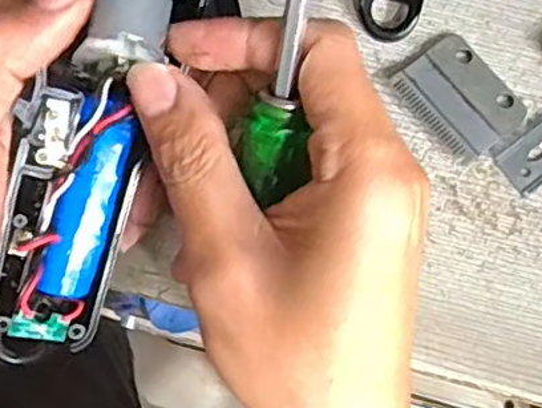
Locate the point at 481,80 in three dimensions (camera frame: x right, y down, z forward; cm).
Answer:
(8.4, -4.9, 29.0)

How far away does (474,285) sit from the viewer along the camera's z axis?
27.4 cm

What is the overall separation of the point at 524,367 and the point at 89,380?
1.601ft

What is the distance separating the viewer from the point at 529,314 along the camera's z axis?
26.9cm

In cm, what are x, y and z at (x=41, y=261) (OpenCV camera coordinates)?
(-7.3, 1.8, 24.4)

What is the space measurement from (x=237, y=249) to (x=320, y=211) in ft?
0.089

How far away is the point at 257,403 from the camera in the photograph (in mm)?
216

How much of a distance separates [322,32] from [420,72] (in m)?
0.091

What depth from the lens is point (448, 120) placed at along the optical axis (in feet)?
0.938

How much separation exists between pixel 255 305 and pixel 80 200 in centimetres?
7.4

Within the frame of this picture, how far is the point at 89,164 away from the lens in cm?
24.2

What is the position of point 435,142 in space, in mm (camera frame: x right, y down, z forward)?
(65, -24, 287)

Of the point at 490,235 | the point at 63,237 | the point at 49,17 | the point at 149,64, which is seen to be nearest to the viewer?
the point at 49,17

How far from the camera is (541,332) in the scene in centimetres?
26.8

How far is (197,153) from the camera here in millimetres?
219

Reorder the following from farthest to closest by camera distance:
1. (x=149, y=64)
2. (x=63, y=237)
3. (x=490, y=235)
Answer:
(x=490, y=235) → (x=63, y=237) → (x=149, y=64)

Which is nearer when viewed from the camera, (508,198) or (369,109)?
(369,109)

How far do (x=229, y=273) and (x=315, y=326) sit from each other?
2.9 cm

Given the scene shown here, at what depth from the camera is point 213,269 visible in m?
0.212

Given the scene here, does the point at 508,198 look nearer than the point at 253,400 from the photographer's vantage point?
No

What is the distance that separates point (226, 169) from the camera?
0.221m
